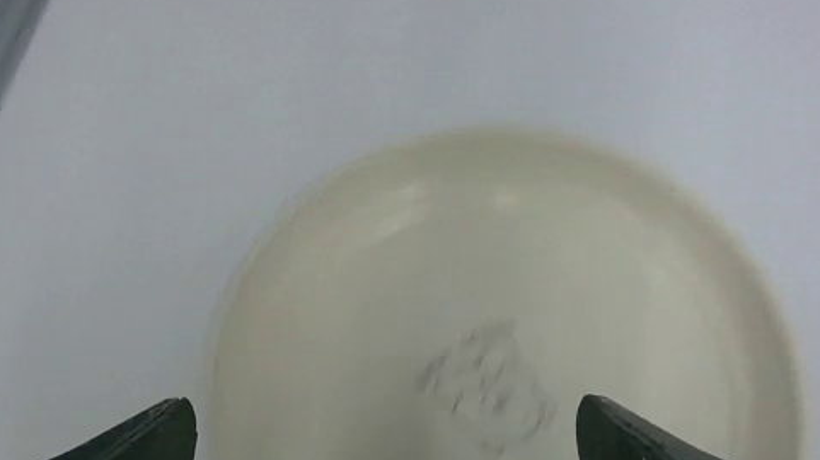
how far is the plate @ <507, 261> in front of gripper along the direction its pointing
about 0.125 meters
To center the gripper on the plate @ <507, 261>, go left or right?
right
